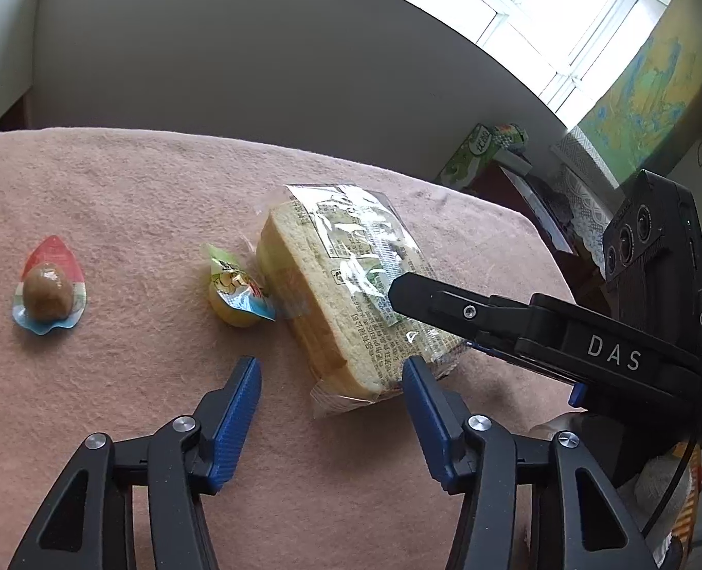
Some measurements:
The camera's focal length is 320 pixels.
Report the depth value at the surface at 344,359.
around 119 millimetres
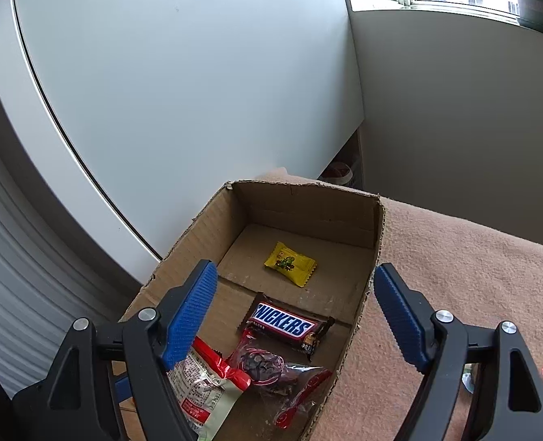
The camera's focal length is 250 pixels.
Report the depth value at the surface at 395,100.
around 533 millimetres
